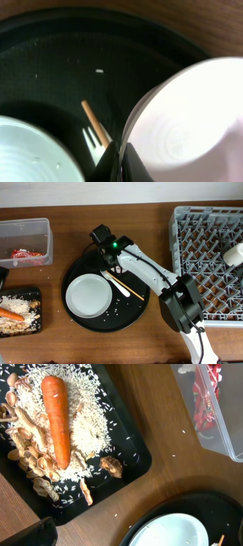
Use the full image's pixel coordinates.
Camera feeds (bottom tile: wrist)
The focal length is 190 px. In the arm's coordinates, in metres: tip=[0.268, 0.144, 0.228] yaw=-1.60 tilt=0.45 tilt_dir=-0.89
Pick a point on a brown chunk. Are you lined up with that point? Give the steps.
Brown chunk: at (110, 465)
Where the gripper would land: (100, 457)
Offset right in the image ~ 0.015 m
Offset up in the image ~ -0.012 m
Image right, in the arm's axes = (cos(yaw), sin(yaw)) = (cos(-1.60), sin(-1.60)) = (-0.029, -1.000)
Image up, in the arm's axes = (-sin(yaw), cos(yaw)) = (1.000, -0.029)
Move = offset right * image right + offset up * image up = 0.015 * (-0.029, -1.000) + (-0.012) * (1.000, -0.029) = (-0.012, -0.015) m
Target = tip + move = (0.268, 0.144) + (-0.012, -0.015) = (0.256, 0.129) m
Length of the move = sqrt((-0.012)**2 + (-0.015)**2) = 0.019 m
Lined up (within 0.02 m)? 0.019 < 0.02, so yes
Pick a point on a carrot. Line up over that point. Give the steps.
Carrot: at (57, 416)
Where the gripper would land: (100, 457)
Offset right in the image ~ -0.058 m
Offset up in the image ~ 0.065 m
Image right, in the arm's axes = (cos(yaw), sin(yaw)) = (cos(-1.60), sin(-1.60)) = (-0.029, -1.000)
Image up, in the arm's axes = (-sin(yaw), cos(yaw)) = (1.000, -0.029)
Move = offset right * image right + offset up * image up = -0.058 * (-0.029, -1.000) + 0.065 * (1.000, -0.029) = (0.067, 0.056) m
Target = tip + move = (0.268, 0.144) + (0.067, 0.056) = (0.335, 0.200) m
Length of the move = sqrt(0.067**2 + 0.056**2) = 0.087 m
Lined up already (within 0.02 m)? 0.087 >= 0.02, so no
